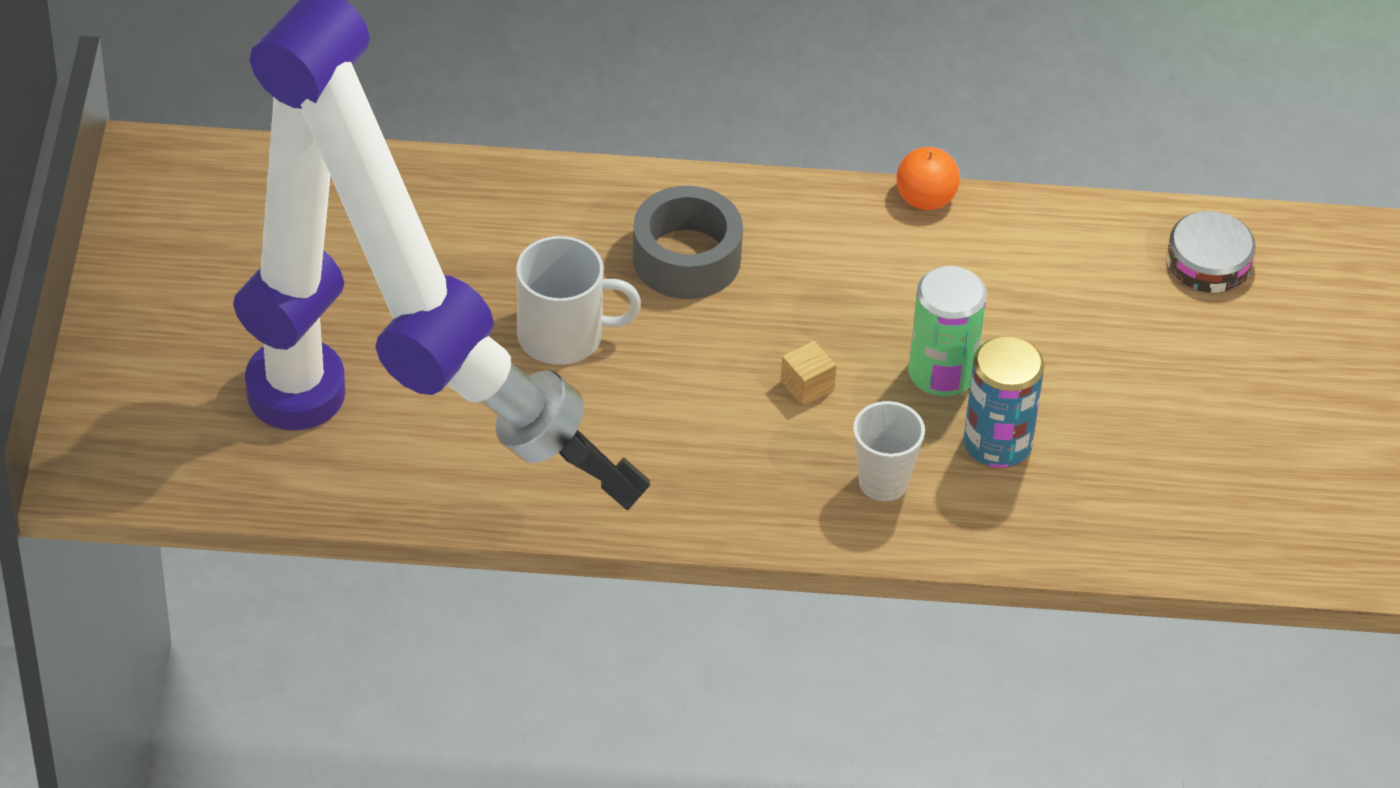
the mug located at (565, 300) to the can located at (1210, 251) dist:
2.1ft
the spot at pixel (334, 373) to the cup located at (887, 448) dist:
1.7ft
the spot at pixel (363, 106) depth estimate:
11.2ft
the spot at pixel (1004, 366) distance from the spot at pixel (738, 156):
5.3ft
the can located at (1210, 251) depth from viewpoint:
12.9ft
